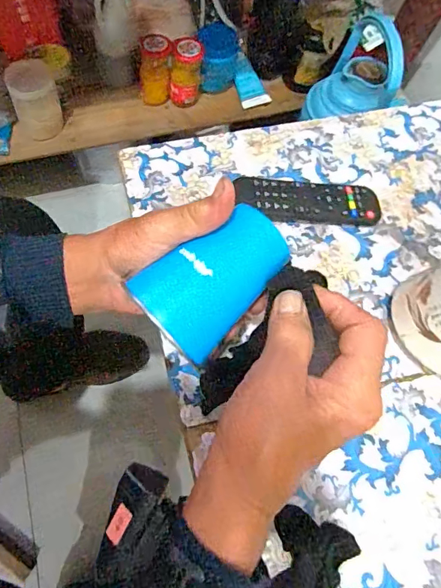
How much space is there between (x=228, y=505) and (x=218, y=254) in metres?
0.156

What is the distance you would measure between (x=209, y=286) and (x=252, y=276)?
3.1 cm

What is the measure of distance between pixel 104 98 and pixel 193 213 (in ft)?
2.313

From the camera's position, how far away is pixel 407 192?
0.499 metres

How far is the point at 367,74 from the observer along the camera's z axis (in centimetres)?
75.1

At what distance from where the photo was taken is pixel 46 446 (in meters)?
0.817

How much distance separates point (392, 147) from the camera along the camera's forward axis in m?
0.520

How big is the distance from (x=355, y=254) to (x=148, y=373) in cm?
54.6

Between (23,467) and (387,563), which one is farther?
(23,467)

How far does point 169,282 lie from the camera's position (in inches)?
12.03

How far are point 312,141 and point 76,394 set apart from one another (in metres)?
0.642

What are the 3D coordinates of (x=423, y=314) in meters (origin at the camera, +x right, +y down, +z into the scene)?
(0.155, 0.013, 0.385)

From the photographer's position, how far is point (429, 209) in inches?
19.52

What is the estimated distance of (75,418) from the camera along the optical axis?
33.22 inches

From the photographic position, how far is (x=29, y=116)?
0.773m

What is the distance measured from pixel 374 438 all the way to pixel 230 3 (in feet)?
3.096

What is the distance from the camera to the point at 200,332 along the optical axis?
31.1cm

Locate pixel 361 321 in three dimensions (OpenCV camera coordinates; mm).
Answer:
(81, 14, 287)

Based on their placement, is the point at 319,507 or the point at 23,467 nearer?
the point at 319,507

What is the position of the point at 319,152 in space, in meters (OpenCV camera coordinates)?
(0.101, -0.163, 0.501)
